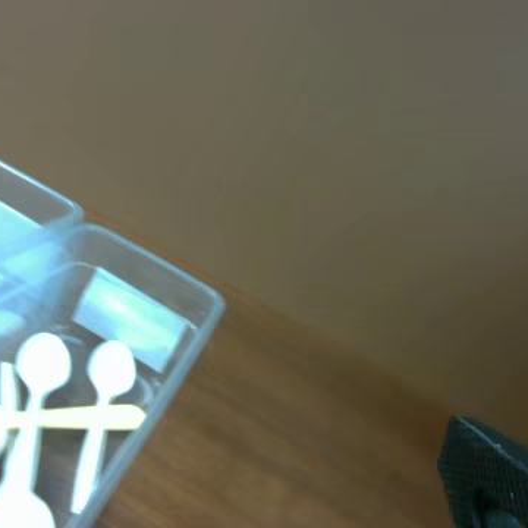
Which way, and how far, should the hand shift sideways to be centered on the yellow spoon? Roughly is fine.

Something like 6 cm left.

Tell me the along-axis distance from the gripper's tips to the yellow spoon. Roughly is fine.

The yellow spoon: 19 cm.

